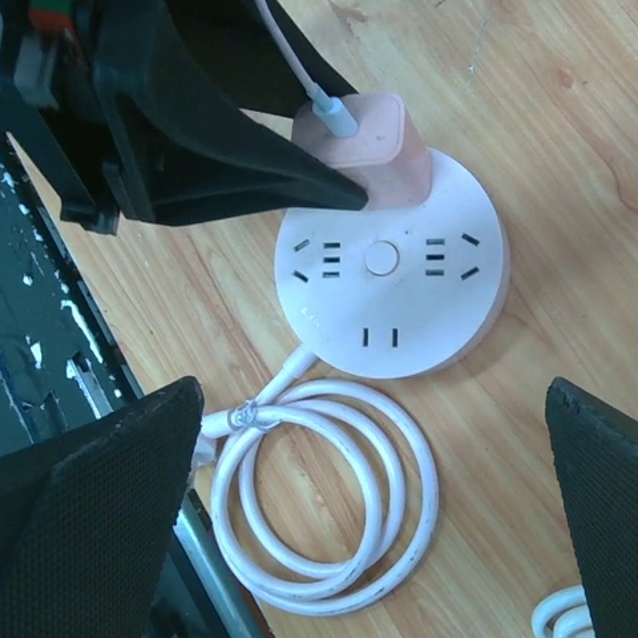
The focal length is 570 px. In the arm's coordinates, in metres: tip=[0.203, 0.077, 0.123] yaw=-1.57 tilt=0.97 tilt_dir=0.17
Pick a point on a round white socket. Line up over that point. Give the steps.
Round white socket: at (394, 273)
Spot straight below the gripper: (443, 379)
Gap right in the image: about -0.015 m
Gap up in the image: about 0.045 m
Image right, in the arm's axes = (cos(yaw), sin(yaw)) = (cos(-1.57), sin(-1.57)) = (0.001, -1.000)
Image up, in the arm's axes = (-sin(yaw), cos(yaw)) = (1.000, 0.001)
Move = gap right * image right + gap up * image up = -0.015 * (0.001, -1.000) + 0.045 * (1.000, 0.001) = (0.045, 0.015) m
Goal = tip + move = (0.203, 0.077) + (0.045, 0.015) = (0.248, 0.092) m
Length of the move = sqrt(0.045^2 + 0.015^2) = 0.047 m
Lined up before the move (within 0.02 m)? 0.047 >= 0.02, so no
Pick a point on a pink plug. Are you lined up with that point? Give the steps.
Pink plug: at (382, 158)
Spot straight below the gripper: (443, 379)
Gap right in the image: about -0.008 m
Gap up in the image: about 0.077 m
Image right, in the arm's axes = (cos(yaw), sin(yaw)) = (cos(-1.57), sin(-1.57)) = (0.001, -1.000)
Image up, in the arm's axes = (-sin(yaw), cos(yaw)) = (1.000, 0.001)
Move = gap right * image right + gap up * image up = -0.008 * (0.001, -1.000) + 0.077 * (1.000, 0.001) = (0.077, 0.008) m
Goal = tip + move = (0.203, 0.077) + (0.077, 0.008) = (0.280, 0.085) m
Length of the move = sqrt(0.077^2 + 0.008^2) = 0.077 m
Lined up (within 0.02 m)? 0.077 >= 0.02, so no
